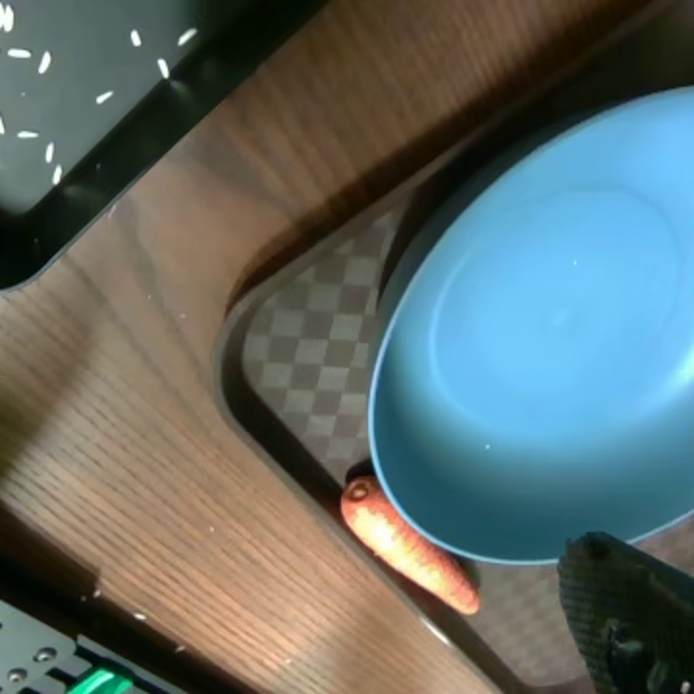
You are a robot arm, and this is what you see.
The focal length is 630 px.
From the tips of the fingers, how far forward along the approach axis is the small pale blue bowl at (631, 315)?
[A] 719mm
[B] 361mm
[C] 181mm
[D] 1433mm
[C]
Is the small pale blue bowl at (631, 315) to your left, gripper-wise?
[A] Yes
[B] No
[B]
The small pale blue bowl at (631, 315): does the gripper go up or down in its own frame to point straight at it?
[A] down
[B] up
[A]
